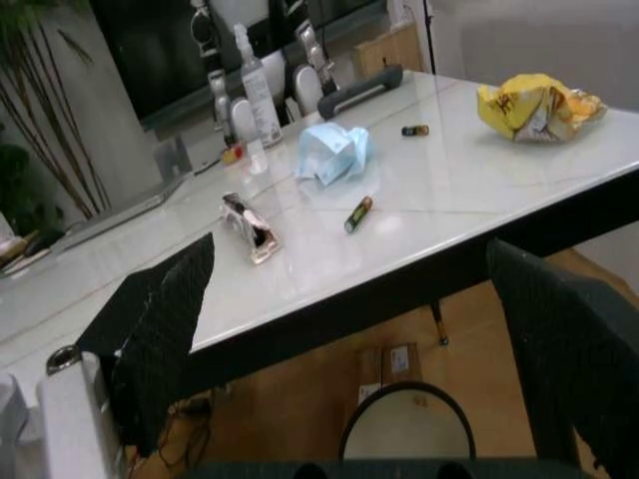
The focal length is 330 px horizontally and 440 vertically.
Query: Which lies at a shorter distance from the camera: the spot at pixel x=53, y=66 or the light-blue mask located at x=333, y=152?
Result: the light-blue mask located at x=333, y=152
Query: Camera distance of the yellow scrap located at x=540, y=105?
Result: approximately 283 mm
Query: What's the distance from my viewpoint to the small wrapper located at x=250, y=230?
Result: approximately 346 mm
Query: From this vantage point, how far off is the spot at pixel x=500, y=141?
Result: approximately 339 mm
Query: If you measured straight from the yellow scrap located at x=540, y=105 to the spot at pixel x=53, y=66 with a ruler, what would you get?
Result: approximately 2888 mm
Query: I need the depth offset of the spot at pixel x=325, y=371 relative to the spot at pixel x=254, y=27, please.
Result: approximately 357 mm
Query: What's the camera's distance to the spot at pixel x=168, y=359?
Result: approximately 89 mm
Query: Is the spot at pixel x=78, y=263 set back farther from the camera than the spot at pixel x=485, y=318? Write 1 for yes and 0 for no.
Result: 0
